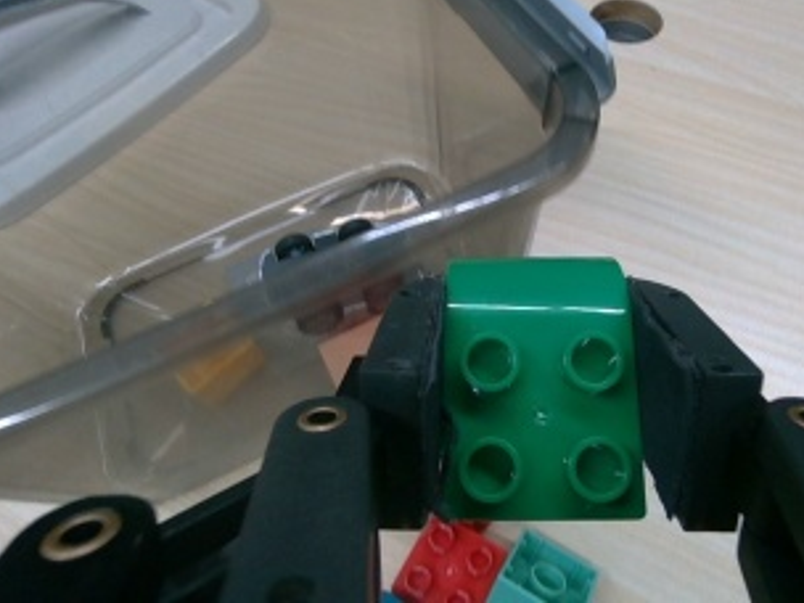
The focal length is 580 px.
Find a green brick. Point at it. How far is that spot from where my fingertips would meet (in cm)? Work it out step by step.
Where the fingertips would meet: pixel (530, 329), depth: about 11.2 cm
Green brick: pixel (538, 345), depth: about 9.3 cm
Forward = object depth - fingertip depth = 9.3 - 11.2 = -1.9 cm
Right of the fingertips: about 0.0 cm
Down from the fingertips: about 0.1 cm
Total distance = sqrt(forward^2 + right^2 + down^2) = sqrt((-1.9)^2 + 0.0^2 + 0.1^2) = 1.9 cm
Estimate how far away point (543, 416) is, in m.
0.091
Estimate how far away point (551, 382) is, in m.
0.092
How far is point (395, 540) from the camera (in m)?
0.228
